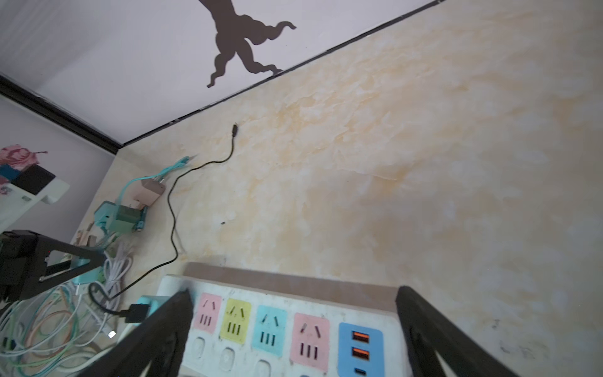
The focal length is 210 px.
How far in the gripper's pointing direction does the long white power strip lie beyond the fingertips (centimeters)? Answer in JSON.
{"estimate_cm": 5.7}

Looking at this frame, should the TCP go left to align with the long white power strip? Answer in JSON.
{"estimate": true}

In the camera on the hand, the long white power strip is how much up or down from the gripper center line (centimeters)? Answer in JSON. Count up as positive.
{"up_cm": -12.7}

